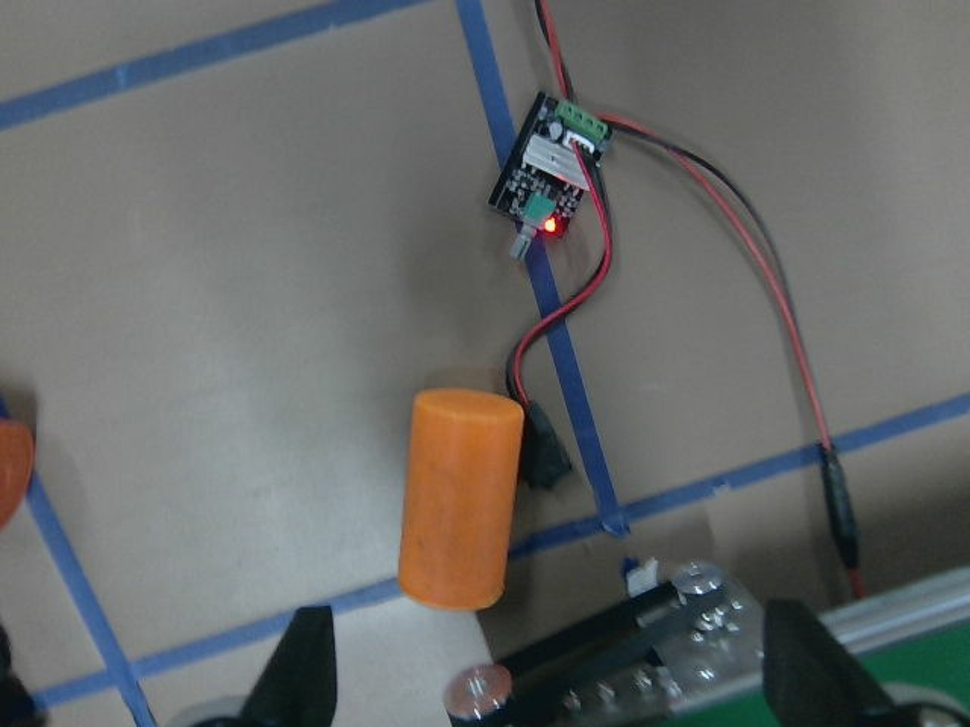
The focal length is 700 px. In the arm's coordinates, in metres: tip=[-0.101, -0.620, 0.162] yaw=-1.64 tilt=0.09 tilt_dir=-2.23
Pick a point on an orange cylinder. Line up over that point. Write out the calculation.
Orange cylinder: at (466, 432)
Going straight down, the gripper lands at: (499, 462)
Offset right in the picture ≈ -0.013 m
Offset up in the picture ≈ 0.013 m
Picture right, in the arm's axes = (cos(yaw), sin(yaw)) = (cos(-1.64), sin(-1.64)) = (-0.069, -0.998)
Picture up, in the arm's axes = (-sin(yaw), cos(yaw)) = (0.998, -0.069)
Move = offset right × picture right + offset up × picture up = -0.013 × (-0.069, -0.998) + 0.013 × (0.998, -0.069) = (0.014, 0.012) m
New position = tip + move = (-0.101, -0.620) + (0.014, 0.012) = (-0.087, -0.608) m
Distance to move = √(0.014² + 0.012²) = 0.018 m
Lined up to begin with (within 0.02 m)? 0.018 < 0.02, so yes
